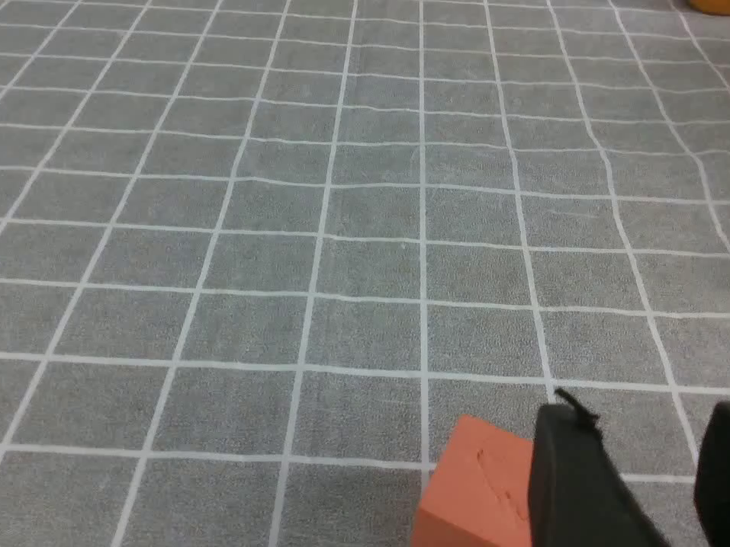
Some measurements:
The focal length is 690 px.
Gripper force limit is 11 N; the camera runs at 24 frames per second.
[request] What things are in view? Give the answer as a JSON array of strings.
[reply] ["orange-red block", "black gripper fingers", "grey cloth with white grid lines", "partly visible orange object at the top right corner"]
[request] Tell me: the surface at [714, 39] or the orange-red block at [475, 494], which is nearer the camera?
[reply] the orange-red block at [475, 494]
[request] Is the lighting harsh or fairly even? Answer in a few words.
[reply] Fairly even, soft lighting
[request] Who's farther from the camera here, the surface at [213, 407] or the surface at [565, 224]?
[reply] the surface at [565, 224]
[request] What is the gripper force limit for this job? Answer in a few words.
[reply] 11 N
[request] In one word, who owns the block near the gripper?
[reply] Unknown
